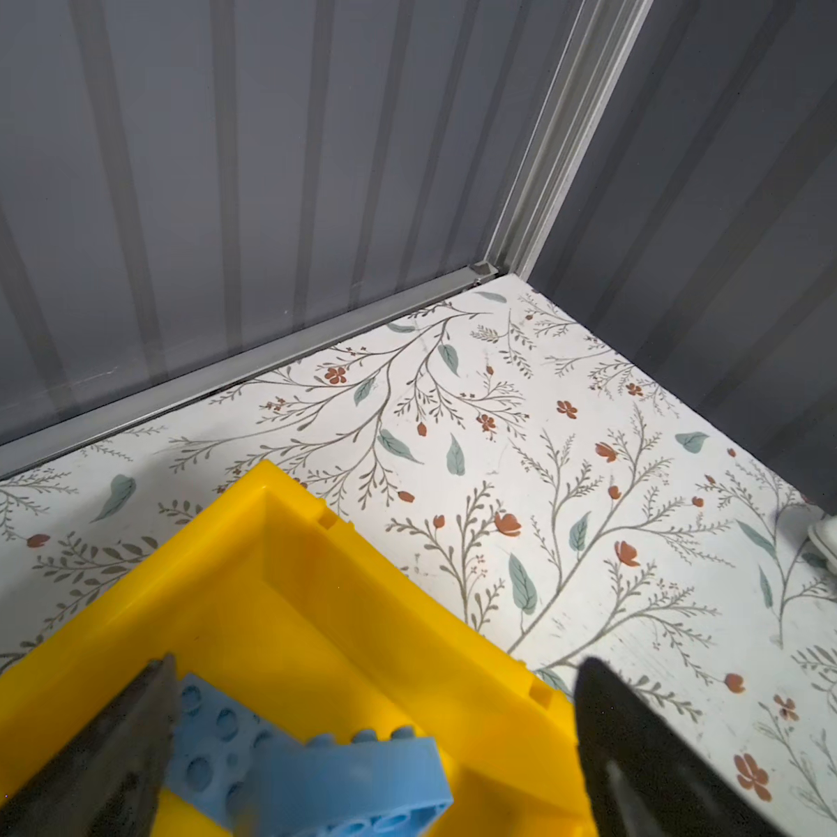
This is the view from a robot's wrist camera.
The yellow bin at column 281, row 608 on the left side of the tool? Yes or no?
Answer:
yes
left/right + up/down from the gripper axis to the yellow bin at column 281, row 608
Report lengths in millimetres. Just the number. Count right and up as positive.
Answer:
[-43, -90]
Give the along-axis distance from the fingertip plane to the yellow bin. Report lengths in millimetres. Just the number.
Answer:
100
